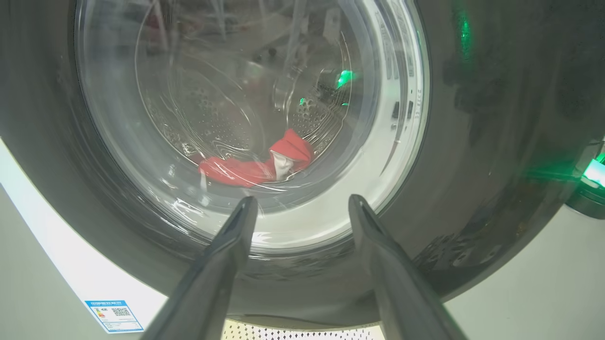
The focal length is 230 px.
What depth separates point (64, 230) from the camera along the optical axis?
292 mm

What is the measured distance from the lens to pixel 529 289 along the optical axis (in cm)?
55.5

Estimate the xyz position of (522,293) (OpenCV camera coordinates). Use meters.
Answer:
(0.549, 0.321, 0.545)

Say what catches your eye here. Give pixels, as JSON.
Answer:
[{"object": "bright red soft fabric clothes", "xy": [254, 166]}]

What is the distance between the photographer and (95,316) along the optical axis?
1.251 ft

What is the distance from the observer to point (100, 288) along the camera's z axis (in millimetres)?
350

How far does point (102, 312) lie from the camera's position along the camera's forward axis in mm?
379

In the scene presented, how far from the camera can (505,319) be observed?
0.485 meters

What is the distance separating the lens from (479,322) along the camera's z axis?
1.577 ft

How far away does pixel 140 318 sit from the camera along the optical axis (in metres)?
0.399
